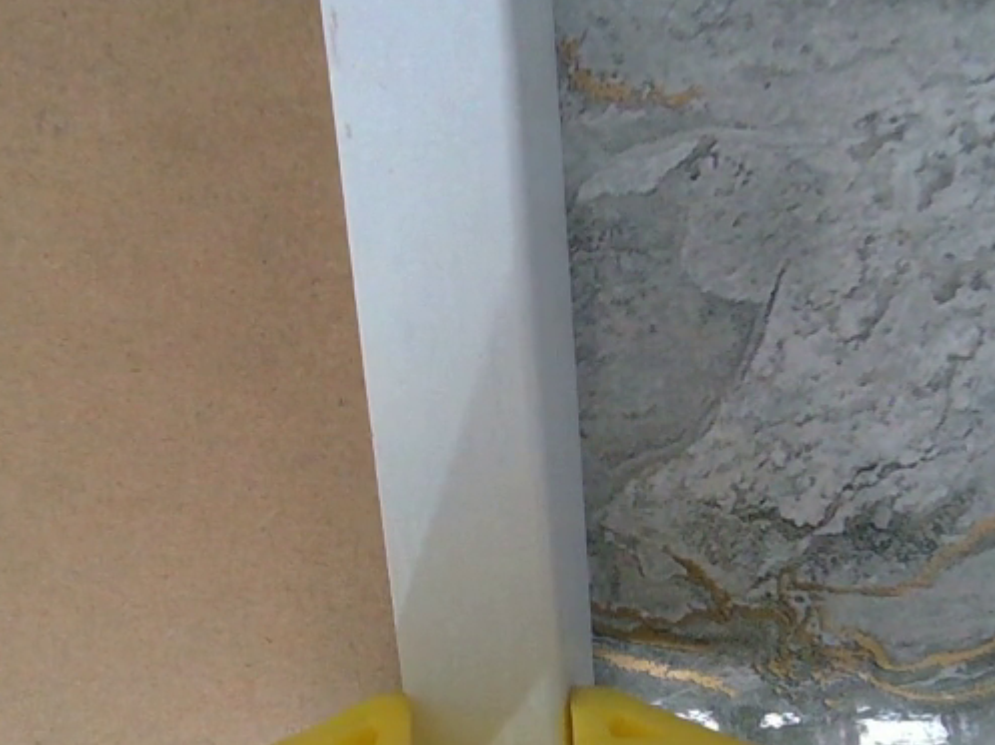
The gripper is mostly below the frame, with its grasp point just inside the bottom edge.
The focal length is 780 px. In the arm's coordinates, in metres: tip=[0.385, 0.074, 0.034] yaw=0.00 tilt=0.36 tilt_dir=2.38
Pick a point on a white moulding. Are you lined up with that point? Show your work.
White moulding: pixel (463, 357)
Spot straight below the gripper: (494, 733)
Offset right in the image ≈ -0.001 m
Offset up in the image ≈ 0.045 m
Image right, in the arm's axes = (cos(yaw), sin(yaw)) = (cos(0.00), sin(0.00)) = (1.000, 0.000)
Image up, in the arm's axes = (-sin(yaw), cos(yaw)) = (0.000, 1.000)
Move = offset right × image right + offset up × image up = -0.001 × (1.000, 0.000) + 0.045 × (0.000, 1.000) = (-0.001, 0.045) m
New position = tip + move = (0.385, 0.074) + (-0.001, 0.045) = (0.384, 0.119) m
Length of the move = √((-0.001)² + 0.045²) = 0.045 m
Lined up (within 0.02 m)? 0.045 ≥ 0.02, so no
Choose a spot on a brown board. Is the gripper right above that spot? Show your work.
Brown board: pixel (81, 357)
Spot straight below the gripper: (494, 733)
Offset right in the image ≈ -0.065 m
Offset up in the image ≈ 0.043 m
Image right, in the arm's axes = (cos(yaw), sin(yaw)) = (cos(0.00), sin(0.00)) = (1.000, 0.000)
Image up, in the arm's axes = (-sin(yaw), cos(yaw)) = (0.000, 1.000)
Move = offset right × image right + offset up × image up = -0.065 × (1.000, 0.000) + 0.043 × (0.000, 1.000) = (-0.065, 0.043) m
New position = tip + move = (0.385, 0.074) + (-0.065, 0.043) = (0.320, 0.117) m
Length of the move = √((-0.065)² + 0.043²) = 0.078 m
Lined up (within 0.02 m)? 0.078 ≥ 0.02, so no
